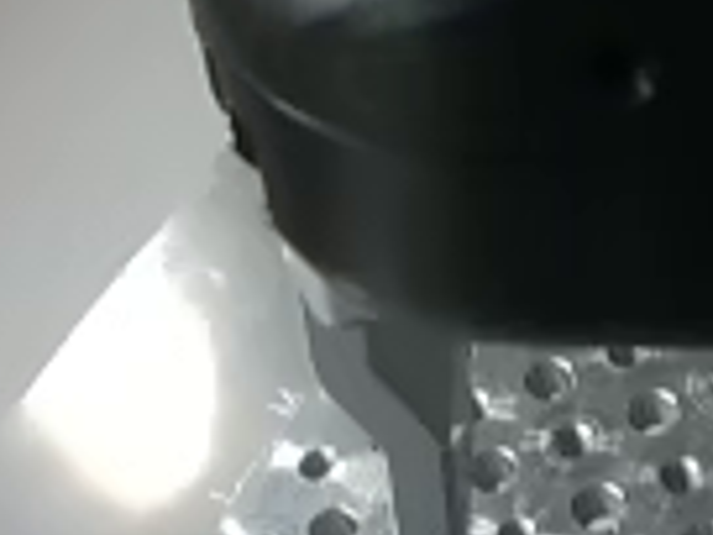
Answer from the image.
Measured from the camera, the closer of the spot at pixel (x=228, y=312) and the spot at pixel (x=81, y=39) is the spot at pixel (x=228, y=312).
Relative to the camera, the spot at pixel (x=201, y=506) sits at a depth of 276 millimetres.
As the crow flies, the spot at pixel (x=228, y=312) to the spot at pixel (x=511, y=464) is 68 millimetres.
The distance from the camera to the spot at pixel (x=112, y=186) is 1435 millimetres.
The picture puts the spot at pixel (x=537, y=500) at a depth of 256 millimetres.
